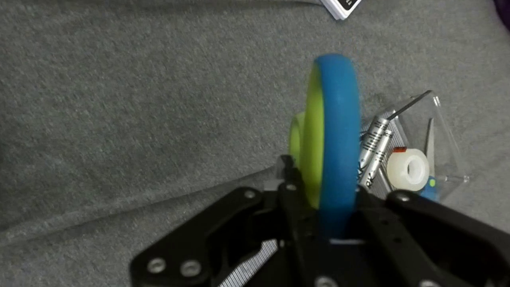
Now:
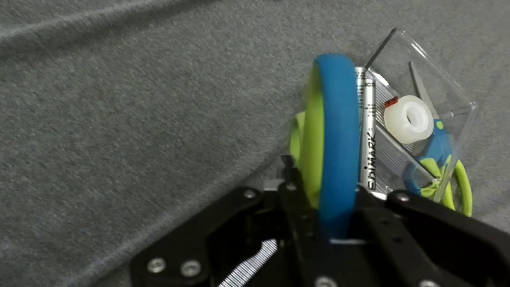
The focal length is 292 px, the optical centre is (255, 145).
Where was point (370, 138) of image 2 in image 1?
[370, 179]
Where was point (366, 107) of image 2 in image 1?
[377, 153]
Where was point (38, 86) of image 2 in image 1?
[118, 37]
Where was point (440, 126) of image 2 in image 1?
[432, 184]
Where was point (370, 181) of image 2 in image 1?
hidden
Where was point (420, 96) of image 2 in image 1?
[426, 152]
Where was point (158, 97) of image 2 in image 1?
[210, 79]
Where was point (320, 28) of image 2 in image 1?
[366, 62]
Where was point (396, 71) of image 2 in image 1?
[415, 123]
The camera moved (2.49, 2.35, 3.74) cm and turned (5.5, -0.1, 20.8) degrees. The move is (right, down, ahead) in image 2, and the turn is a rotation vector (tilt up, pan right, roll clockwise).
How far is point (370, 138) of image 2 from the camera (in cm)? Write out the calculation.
In image 1: (370, 179)
Lens distortion: small
Corrected for the turn = (370, 179) rotated by (-5.5, 0.1, -20.8) degrees = (381, 163)
Parallax in y = 163 - 138 = 25 px
Pixels from centre = 163 - 145 = 18 px
Depth = (focal length · move down - pixels from centre · move ahead) / parallax = (292 · 2.35 - 18 · 3.74) / 25 = (686.2 - 67.32) / 25 = 618.88 / 25 = 24.8 cm
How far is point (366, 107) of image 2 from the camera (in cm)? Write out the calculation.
In image 1: (377, 153)
Lens distortion: small
Corrected for the turn = (377, 153) rotated by (-5.5, 0.1, -20.8) degrees = (377, 136)
Parallax in y = 136 - 107 = 29 px
Pixels from centre = 136 - 145 = -9 px
Depth = (focal length · move down - pixels from centre · move ahead) / parallax = (292 · 2.35 - (-9) · 3.74) / 29 = (686.2 - (-33.66)) / 29 = 719.86 / 29 = 24.8 cm
